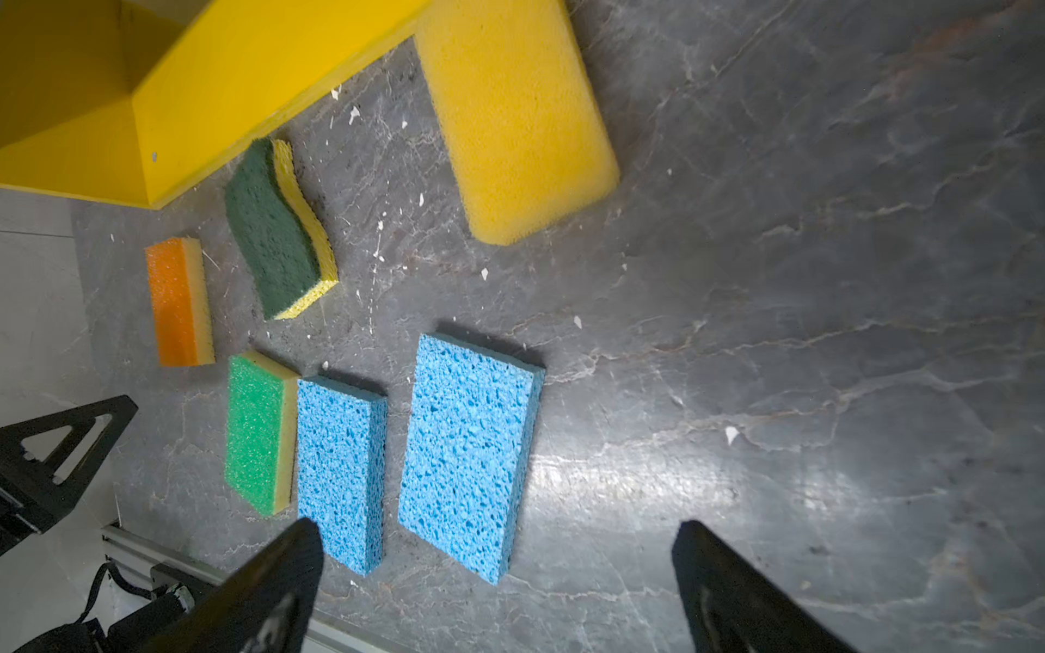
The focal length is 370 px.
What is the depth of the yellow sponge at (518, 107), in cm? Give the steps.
True span ≈ 7.2 cm
Edges: (442, 130), (590, 86)
Span in pixels = √((590 - 442)² + (130 - 86)²) = 154 px
Distance = focal length × true span / span in pixels = 370 × 7.2 / 154 = 17.3 cm
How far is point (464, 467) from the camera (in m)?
0.21
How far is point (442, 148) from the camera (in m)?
0.21
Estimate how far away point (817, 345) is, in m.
0.14
